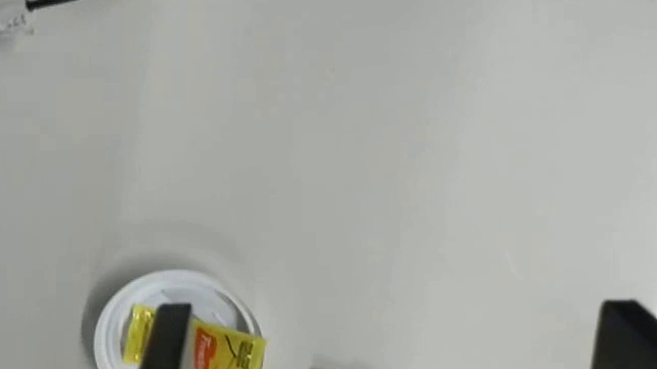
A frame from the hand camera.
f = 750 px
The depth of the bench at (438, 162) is 386 mm.
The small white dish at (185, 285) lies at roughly 389 mm from the camera.
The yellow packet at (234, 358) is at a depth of 391 mm.
